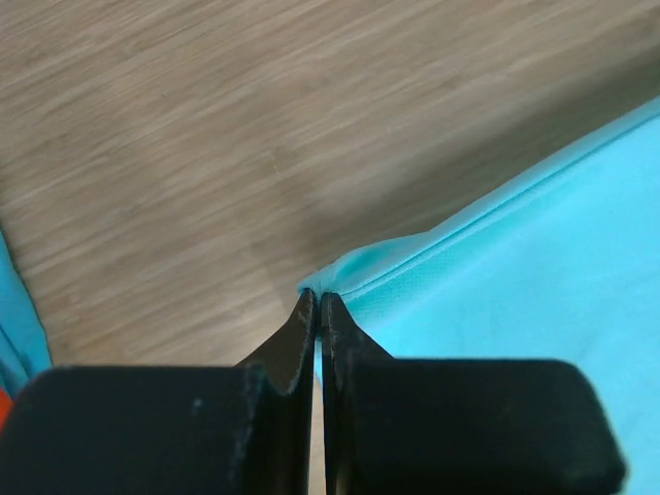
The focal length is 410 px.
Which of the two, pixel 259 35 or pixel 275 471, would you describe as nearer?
pixel 275 471

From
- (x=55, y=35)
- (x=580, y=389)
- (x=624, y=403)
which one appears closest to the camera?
(x=580, y=389)

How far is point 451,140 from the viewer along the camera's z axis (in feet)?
0.678

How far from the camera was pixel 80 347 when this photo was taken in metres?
0.225

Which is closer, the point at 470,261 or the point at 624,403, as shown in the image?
the point at 470,261

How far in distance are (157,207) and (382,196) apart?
0.385 feet

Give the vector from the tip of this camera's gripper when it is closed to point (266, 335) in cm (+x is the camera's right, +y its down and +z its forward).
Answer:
(-3.3, 3.0, 7.7)

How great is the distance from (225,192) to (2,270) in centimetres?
12.1

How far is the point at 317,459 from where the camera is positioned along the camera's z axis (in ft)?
0.315

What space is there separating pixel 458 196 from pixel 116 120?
0.179 m

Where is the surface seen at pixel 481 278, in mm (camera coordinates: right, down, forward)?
(80, 16, 217)

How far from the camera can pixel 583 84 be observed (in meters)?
0.202

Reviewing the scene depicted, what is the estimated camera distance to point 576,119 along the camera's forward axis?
206 millimetres

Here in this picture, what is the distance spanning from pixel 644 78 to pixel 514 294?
0.126 m

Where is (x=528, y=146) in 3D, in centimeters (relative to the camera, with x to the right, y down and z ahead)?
(10.2, -5.3, 20.8)

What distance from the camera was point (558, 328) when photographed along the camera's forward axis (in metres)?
0.225

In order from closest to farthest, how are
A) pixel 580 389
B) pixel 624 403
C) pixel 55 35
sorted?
pixel 580 389, pixel 55 35, pixel 624 403

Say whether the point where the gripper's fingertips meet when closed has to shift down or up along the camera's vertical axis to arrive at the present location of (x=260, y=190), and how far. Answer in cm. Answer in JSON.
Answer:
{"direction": "up", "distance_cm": 4.9}

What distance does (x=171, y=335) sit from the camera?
0.225 meters

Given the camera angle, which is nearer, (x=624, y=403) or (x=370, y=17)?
(x=370, y=17)

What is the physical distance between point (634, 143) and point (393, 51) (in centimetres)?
12.9

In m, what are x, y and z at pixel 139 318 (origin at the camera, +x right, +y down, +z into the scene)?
(-0.106, 0.038, 0.222)

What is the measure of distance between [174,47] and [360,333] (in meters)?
0.172

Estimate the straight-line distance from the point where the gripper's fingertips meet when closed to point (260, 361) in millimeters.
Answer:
66

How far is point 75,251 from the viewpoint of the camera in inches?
8.41

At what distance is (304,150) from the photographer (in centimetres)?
20.6

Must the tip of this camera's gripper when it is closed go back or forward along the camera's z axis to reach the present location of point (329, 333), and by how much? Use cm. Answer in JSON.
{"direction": "back", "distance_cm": 4.7}
